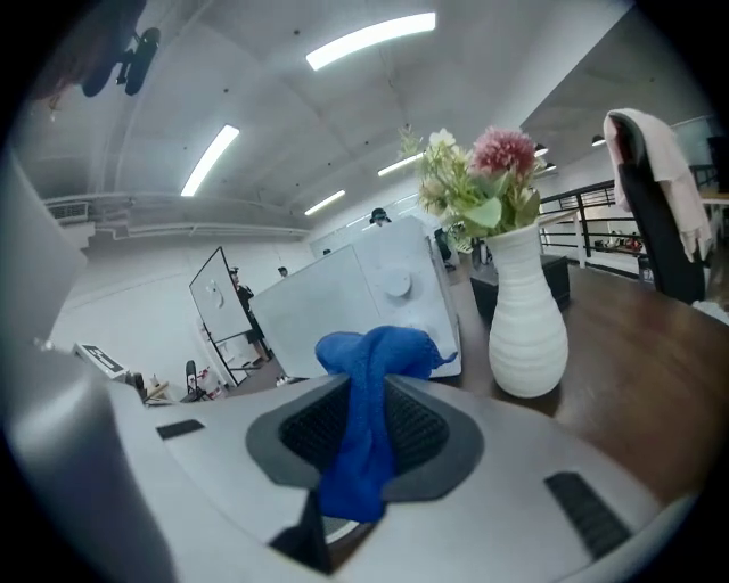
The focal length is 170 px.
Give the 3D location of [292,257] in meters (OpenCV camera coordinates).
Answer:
(-2.267, -0.981, 4.912)

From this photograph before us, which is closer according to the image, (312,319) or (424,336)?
(424,336)

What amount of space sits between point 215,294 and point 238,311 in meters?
0.45

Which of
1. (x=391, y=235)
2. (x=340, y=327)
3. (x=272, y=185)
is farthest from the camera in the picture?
(x=272, y=185)

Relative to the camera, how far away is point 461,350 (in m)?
0.31

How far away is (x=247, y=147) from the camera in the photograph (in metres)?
2.19

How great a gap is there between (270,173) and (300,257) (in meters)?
2.65

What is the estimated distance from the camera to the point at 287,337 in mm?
379

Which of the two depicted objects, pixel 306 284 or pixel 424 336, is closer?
pixel 424 336

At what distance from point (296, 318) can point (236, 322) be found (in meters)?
1.77

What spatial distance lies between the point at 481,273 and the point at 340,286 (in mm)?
344

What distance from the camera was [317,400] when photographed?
0.07 metres

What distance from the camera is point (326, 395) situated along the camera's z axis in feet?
0.25

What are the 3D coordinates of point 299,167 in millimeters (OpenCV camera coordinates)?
(-1631, -2935, 3451)

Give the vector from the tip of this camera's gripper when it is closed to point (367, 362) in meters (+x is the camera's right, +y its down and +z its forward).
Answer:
(0.007, -0.005, 0.001)

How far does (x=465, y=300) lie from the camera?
512mm

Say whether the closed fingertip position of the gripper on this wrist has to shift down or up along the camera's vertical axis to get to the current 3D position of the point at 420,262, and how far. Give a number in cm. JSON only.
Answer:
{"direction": "up", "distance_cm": 8.8}

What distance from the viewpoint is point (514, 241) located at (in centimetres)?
13.1

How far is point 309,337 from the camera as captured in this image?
1.133 feet

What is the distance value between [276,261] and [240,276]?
1.21 meters

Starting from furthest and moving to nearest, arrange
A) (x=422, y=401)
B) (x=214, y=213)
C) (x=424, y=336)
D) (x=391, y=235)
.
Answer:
(x=214, y=213)
(x=391, y=235)
(x=424, y=336)
(x=422, y=401)

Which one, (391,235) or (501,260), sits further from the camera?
(391,235)

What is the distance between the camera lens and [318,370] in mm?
373

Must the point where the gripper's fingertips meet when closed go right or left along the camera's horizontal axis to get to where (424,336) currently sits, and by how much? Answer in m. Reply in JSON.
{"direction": "right", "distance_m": 0.051}

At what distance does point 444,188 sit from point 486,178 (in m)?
0.04

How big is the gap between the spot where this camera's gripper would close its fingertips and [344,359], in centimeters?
1.2

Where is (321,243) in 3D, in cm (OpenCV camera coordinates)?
(-150.3, -156.8, 549.0)
